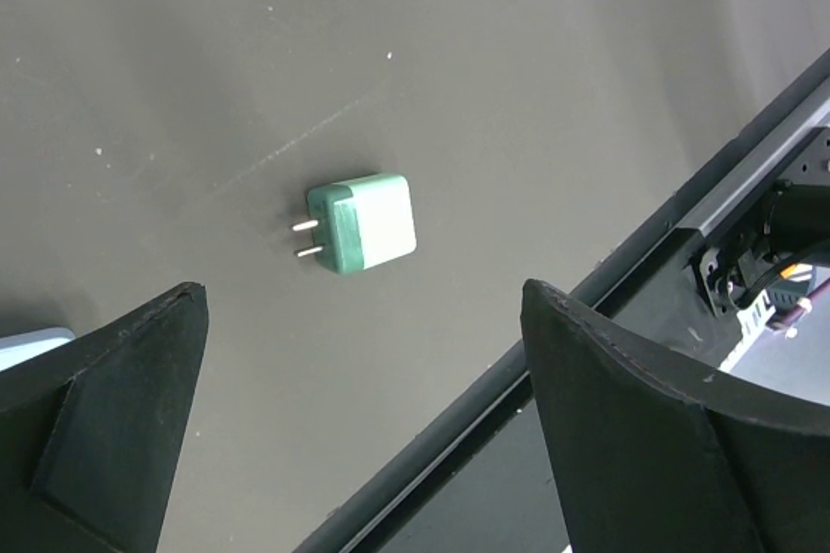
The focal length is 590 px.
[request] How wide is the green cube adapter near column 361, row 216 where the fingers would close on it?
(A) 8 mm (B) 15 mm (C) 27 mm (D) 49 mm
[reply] (D)
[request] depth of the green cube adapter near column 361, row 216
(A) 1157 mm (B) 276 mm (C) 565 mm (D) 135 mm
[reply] (B)
